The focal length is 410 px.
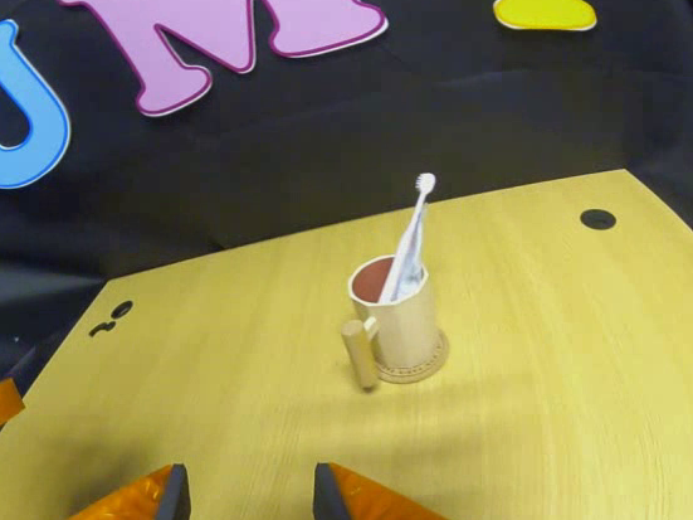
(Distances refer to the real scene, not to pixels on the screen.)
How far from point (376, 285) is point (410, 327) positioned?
0.069 metres

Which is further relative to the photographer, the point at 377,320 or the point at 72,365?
the point at 72,365

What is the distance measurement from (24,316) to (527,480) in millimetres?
1080

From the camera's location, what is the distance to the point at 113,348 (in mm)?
593

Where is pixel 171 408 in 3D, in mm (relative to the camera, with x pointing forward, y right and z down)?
(437, -212, 212)

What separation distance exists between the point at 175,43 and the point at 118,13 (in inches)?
3.82

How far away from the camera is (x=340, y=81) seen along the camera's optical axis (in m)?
0.499

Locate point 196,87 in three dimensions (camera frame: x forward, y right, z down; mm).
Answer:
(482, -188, -275)

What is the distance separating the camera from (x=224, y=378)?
18.22 inches

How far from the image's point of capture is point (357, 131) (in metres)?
0.561

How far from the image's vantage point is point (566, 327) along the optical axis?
0.382 m

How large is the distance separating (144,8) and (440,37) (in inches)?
15.02

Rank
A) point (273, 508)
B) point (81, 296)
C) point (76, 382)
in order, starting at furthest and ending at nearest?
point (81, 296) > point (76, 382) > point (273, 508)

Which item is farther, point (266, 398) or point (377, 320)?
point (266, 398)

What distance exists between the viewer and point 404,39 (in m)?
0.453

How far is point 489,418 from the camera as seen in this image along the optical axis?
325mm

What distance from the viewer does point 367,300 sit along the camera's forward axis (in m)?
0.420

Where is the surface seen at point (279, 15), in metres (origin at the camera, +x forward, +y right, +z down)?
(0.418, -0.058, -0.350)

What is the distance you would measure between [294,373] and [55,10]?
64.2 cm

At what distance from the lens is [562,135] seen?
552mm

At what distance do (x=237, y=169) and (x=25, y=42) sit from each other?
41.5 cm

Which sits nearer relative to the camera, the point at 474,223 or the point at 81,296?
the point at 474,223

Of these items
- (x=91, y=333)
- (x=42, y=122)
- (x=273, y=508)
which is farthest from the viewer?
(x=91, y=333)
